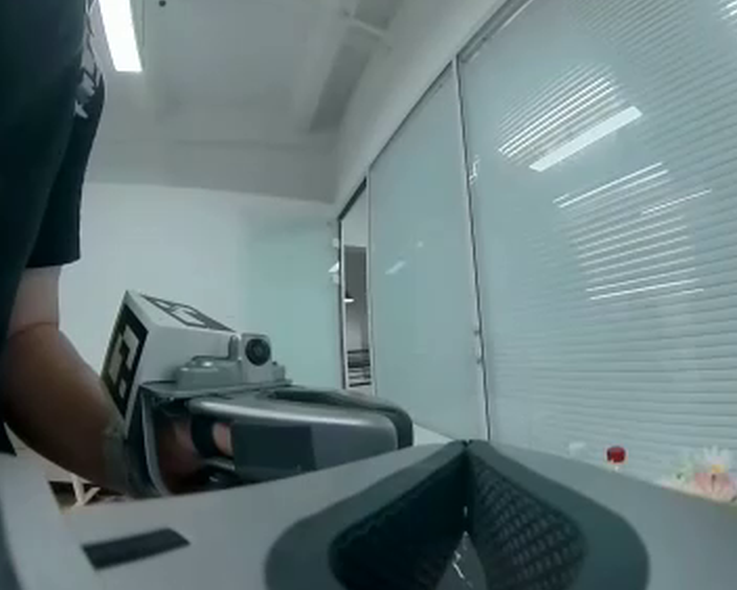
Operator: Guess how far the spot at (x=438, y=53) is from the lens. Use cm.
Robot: 141.9 cm
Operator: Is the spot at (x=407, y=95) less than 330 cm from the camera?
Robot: yes
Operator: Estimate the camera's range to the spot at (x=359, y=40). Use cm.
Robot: 245.5 cm
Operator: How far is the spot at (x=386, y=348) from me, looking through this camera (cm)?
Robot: 193.4 cm
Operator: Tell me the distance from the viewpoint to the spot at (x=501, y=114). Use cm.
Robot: 99.7 cm
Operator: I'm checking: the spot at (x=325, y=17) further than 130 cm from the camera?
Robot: yes
